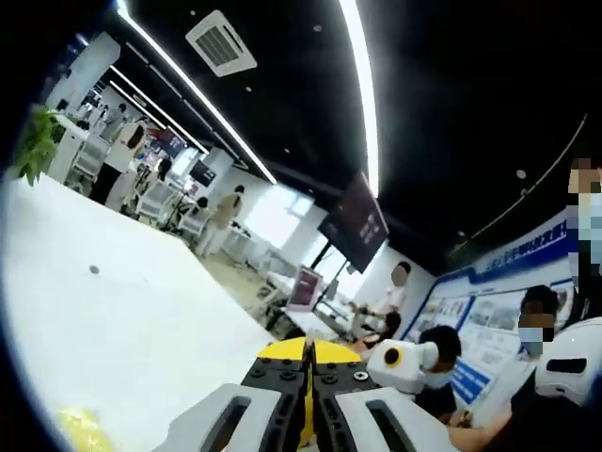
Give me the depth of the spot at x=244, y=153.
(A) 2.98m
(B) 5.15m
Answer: B
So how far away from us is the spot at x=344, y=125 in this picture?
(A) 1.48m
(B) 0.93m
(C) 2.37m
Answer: C
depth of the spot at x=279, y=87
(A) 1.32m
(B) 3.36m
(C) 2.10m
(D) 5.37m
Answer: C
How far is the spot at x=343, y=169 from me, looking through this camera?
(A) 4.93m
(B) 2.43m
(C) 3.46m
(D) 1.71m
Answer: C
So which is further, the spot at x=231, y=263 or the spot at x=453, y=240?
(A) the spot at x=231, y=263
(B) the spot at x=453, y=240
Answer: A
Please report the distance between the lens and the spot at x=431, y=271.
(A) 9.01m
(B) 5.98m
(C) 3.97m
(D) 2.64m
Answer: C
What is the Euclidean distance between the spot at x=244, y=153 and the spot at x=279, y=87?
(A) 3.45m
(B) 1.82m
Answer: A
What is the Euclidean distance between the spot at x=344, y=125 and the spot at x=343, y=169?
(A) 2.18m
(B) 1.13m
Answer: B
